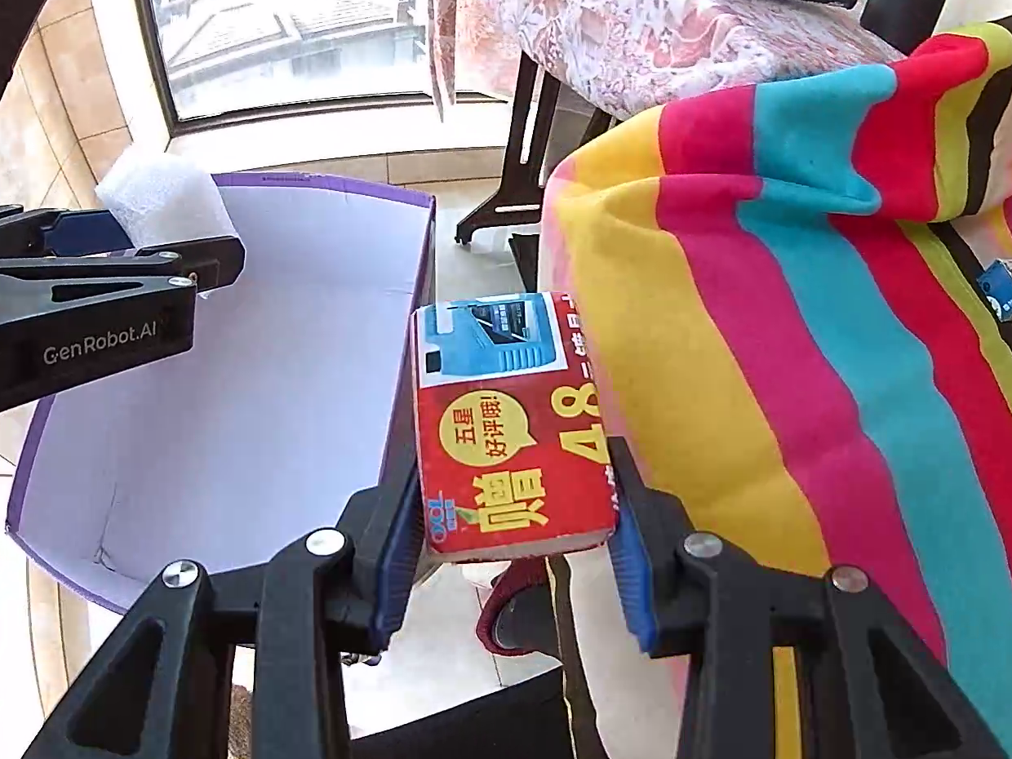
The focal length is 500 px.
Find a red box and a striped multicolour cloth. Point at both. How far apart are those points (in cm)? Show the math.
Red box: pixel (515, 470), depth ≈ 10.2 cm
Striped multicolour cloth: pixel (769, 256), depth ≈ 18.3 cm
Difference in the image plane ≈ 12.0 cm
Depth difference = 18.3 − 10.2 = 8.1 cm
Distance = √(difference in the image plane² + depth difference²) = √(12.0² + 8.1²) = 14.5 cm
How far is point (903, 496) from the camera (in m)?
0.14
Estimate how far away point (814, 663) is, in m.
0.06
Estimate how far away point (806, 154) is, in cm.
17.4
